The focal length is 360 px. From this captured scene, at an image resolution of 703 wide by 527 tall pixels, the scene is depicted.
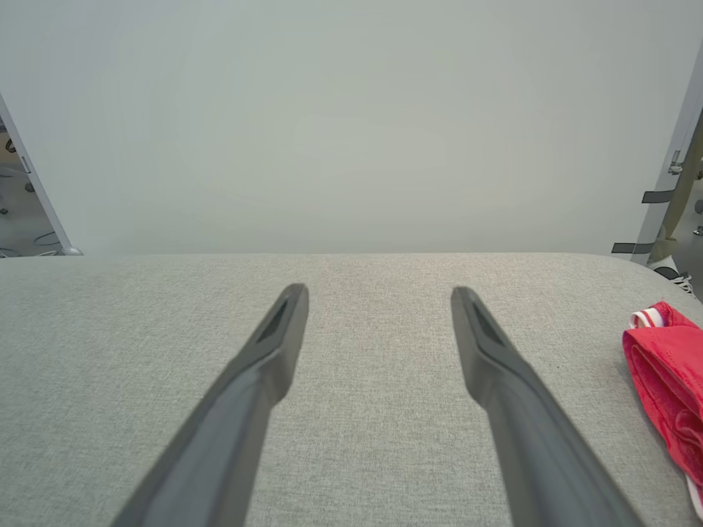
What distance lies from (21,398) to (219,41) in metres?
0.539

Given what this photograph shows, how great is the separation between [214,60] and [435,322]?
544 mm

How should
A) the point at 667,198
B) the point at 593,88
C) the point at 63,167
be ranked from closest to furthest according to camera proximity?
1. the point at 593,88
2. the point at 667,198
3. the point at 63,167

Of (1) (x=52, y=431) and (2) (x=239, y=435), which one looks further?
(1) (x=52, y=431)

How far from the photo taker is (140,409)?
0.261 metres

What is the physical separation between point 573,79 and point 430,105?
8.08 inches

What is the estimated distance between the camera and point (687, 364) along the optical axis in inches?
8.67

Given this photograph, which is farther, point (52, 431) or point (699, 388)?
point (52, 431)

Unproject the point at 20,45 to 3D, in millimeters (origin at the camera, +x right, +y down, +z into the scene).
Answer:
(-590, -390, 628)

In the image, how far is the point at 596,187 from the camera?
56.2 centimetres

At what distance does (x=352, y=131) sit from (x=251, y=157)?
19.2cm

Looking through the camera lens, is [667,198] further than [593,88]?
Yes

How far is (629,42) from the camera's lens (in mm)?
459

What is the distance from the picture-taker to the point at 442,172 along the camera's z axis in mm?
596

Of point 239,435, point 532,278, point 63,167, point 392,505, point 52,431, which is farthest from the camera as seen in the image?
point 63,167

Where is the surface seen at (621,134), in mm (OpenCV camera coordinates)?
(409, -196, 517)

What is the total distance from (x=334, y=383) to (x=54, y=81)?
0.775 m

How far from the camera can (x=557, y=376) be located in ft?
0.868

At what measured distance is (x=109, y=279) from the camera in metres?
0.440

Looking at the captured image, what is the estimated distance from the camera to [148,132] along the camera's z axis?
2.181ft

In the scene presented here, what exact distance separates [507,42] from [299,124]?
13.28 inches

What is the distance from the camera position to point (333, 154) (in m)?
0.618

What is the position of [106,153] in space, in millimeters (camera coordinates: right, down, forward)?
(-476, -215, 706)
